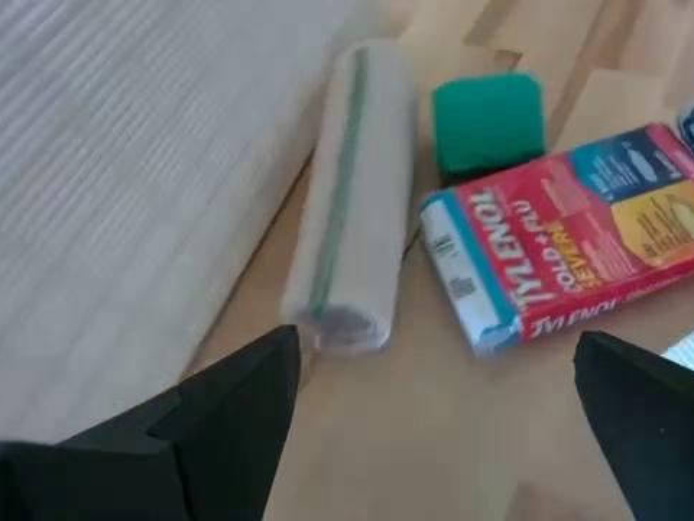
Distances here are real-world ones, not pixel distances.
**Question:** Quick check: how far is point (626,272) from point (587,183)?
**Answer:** Somewhere around 4.9 centimeters.

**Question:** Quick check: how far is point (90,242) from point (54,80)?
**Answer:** Somewhere around 6.0 centimeters.

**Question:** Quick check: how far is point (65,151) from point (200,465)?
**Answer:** Somewhere around 14.1 centimeters.

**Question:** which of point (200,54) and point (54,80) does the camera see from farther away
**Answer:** Point (200,54) lies farther out.

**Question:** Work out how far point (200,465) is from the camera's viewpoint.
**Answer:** It's roughly 6.4 centimeters from the lens.

